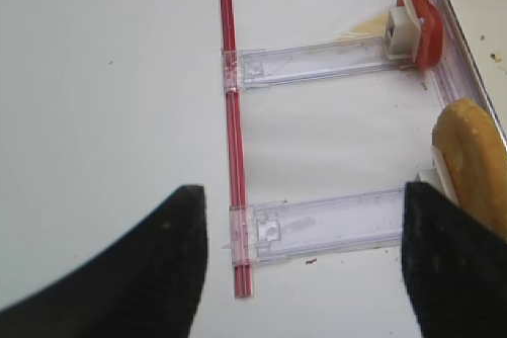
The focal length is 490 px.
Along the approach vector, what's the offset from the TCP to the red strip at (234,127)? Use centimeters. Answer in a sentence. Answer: Along the gripper's pointing direction, the red strip at (234,127) lies ahead of the fingertips by 24.4 cm.
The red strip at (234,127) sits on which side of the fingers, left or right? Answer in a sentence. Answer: Measured against the claw, the red strip at (234,127) lies left.
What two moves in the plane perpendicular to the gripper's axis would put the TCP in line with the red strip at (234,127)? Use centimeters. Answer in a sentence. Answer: To line the gripper up with the red strip at (234,127) in its own frame, it should move 5.0 cm to the left and 8.4 cm down.
